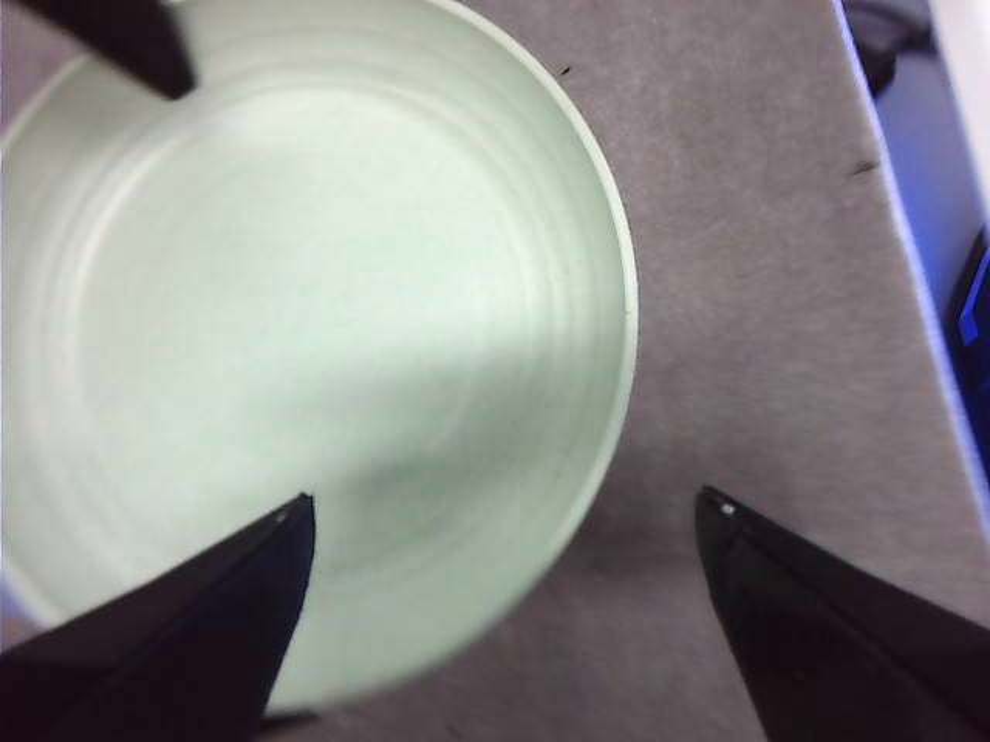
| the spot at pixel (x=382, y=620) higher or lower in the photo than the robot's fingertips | lower |
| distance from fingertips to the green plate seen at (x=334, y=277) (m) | 0.119 |
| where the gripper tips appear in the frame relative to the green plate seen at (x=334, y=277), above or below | below |
